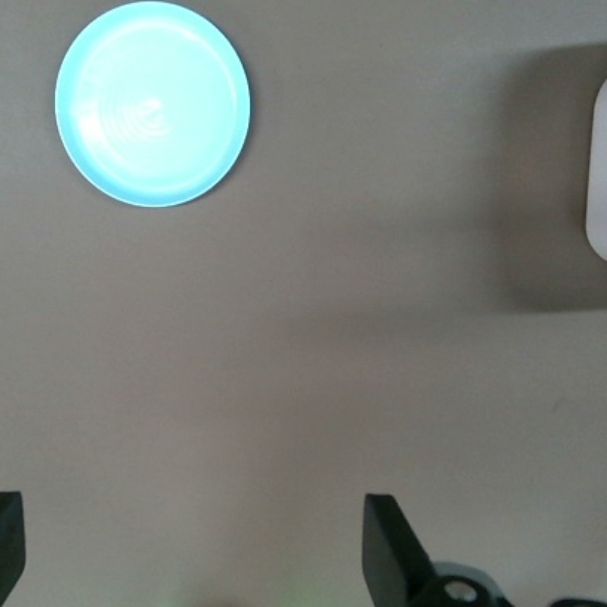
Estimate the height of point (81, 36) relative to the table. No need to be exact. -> 18 mm
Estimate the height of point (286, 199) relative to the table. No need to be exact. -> 0 mm
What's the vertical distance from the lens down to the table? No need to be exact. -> 588 mm
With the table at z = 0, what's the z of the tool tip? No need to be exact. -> 445 mm
